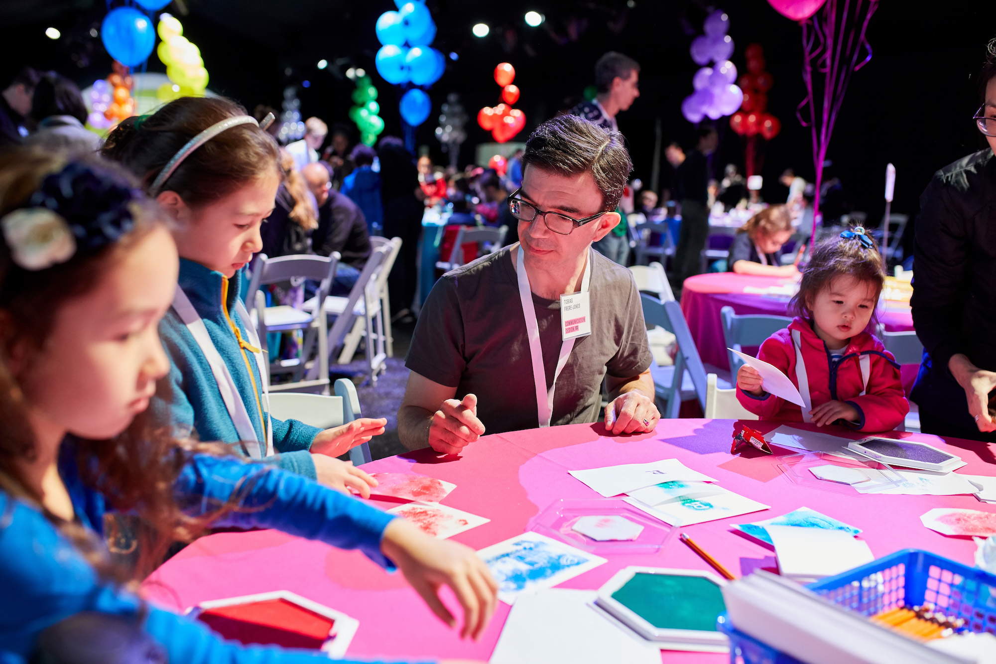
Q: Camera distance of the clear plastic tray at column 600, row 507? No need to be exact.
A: Close to 1.2 m.
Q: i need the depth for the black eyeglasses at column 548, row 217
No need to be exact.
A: Depth: 1.5 m.
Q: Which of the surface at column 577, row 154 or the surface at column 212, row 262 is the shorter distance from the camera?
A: That would be the surface at column 212, row 262.
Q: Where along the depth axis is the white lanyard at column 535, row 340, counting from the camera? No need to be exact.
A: 1.5 m from the camera.
